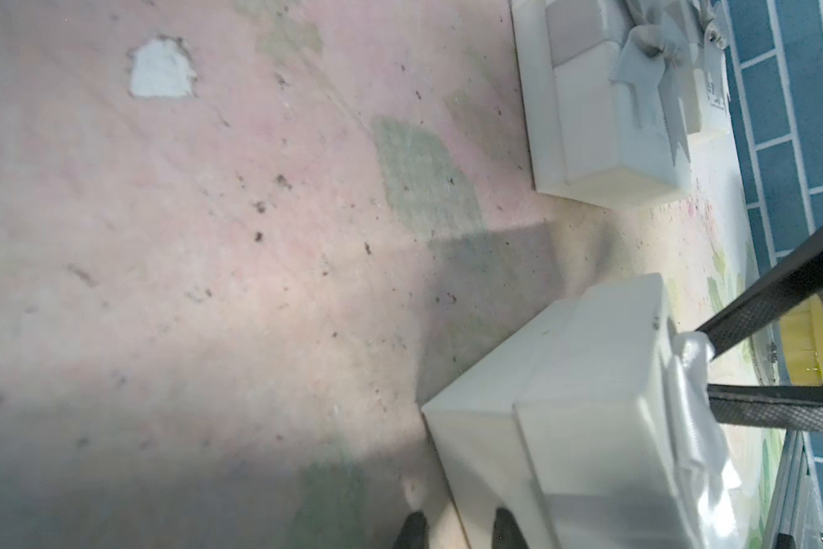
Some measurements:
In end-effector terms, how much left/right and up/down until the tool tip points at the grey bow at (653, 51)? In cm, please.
The move is 6.7 cm to the right and 9.1 cm up.
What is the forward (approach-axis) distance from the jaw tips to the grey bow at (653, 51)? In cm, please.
Roughly 9.9 cm ahead of the tips.
